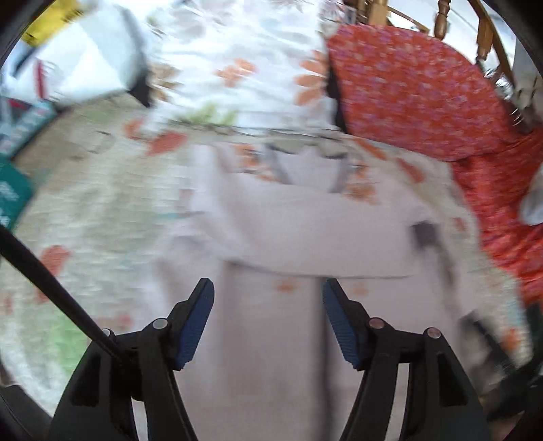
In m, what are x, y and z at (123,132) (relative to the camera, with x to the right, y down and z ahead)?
(-0.349, -0.224, 0.371)

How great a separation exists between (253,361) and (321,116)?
1.625ft

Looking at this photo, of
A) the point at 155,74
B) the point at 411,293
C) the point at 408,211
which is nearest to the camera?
the point at 411,293

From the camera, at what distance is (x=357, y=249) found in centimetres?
24.9

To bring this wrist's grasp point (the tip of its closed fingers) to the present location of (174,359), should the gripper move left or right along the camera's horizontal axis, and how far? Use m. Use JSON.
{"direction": "left", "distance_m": 0.033}

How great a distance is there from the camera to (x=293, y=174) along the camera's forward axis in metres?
0.337

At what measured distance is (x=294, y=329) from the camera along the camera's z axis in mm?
189

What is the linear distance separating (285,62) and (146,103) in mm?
445

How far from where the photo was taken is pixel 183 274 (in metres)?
0.215

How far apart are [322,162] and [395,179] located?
169 mm

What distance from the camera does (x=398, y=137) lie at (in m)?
0.484

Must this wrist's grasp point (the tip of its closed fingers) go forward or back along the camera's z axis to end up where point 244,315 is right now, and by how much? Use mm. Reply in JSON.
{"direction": "forward", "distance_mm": 63}

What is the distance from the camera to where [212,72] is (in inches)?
13.26

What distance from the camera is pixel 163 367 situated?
48mm

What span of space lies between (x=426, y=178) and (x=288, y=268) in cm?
43.5

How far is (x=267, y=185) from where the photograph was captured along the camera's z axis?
319 mm

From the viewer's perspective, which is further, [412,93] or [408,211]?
[412,93]

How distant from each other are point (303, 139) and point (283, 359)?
1.291ft

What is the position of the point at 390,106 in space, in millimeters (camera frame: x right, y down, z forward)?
(328, -323, 419)

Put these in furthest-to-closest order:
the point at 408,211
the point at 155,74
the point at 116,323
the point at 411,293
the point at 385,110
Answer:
the point at 385,110 > the point at 155,74 > the point at 408,211 > the point at 411,293 > the point at 116,323

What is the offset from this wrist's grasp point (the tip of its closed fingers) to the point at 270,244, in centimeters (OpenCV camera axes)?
(0.2, -1.2, 12.3)

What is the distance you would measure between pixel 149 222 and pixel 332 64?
515 millimetres

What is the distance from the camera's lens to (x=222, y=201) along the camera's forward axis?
11.46 inches

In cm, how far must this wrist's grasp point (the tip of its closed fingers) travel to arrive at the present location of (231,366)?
10.7

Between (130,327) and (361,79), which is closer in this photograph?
(130,327)

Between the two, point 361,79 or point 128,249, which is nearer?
point 128,249

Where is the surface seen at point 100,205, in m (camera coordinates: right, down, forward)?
(-0.266, -0.032, 0.248)
